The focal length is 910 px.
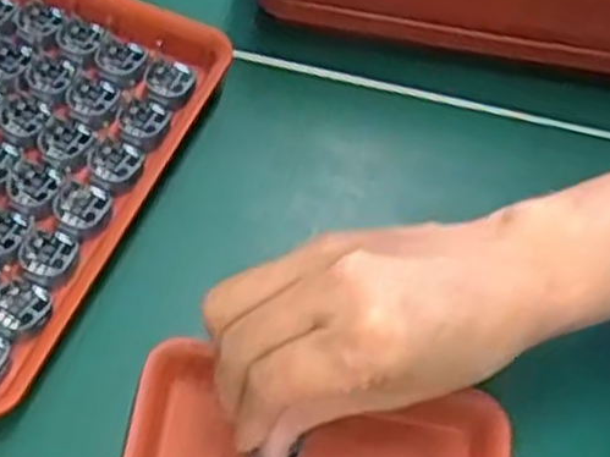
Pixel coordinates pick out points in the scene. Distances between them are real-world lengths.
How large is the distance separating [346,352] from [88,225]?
0.570ft

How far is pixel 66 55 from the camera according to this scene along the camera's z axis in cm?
47.3

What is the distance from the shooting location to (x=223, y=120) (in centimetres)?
48.0

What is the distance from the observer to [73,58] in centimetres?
47.4

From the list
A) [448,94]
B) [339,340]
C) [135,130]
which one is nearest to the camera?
[339,340]

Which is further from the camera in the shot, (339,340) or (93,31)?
(93,31)

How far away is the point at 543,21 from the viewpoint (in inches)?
18.96

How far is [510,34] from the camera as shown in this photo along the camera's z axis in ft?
1.611

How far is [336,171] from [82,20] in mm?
160

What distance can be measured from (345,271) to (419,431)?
0.122 metres

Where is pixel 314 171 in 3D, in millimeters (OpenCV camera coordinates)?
(4, -29, 469)

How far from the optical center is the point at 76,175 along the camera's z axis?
0.435 metres

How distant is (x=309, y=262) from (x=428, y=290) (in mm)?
43

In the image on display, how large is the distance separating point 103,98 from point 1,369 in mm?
154

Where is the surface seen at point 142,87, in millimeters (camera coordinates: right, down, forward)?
(-84, -72, 466)

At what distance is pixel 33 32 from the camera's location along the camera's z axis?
47.9 cm

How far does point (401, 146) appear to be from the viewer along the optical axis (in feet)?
1.570

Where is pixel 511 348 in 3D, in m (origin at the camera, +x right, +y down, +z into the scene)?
(0.075, 0.044, 0.336)

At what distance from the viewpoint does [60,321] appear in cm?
39.8

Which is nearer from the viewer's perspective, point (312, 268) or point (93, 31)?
point (312, 268)

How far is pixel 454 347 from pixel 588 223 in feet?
0.262

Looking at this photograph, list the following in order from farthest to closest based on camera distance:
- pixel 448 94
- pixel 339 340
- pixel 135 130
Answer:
pixel 448 94 > pixel 135 130 > pixel 339 340
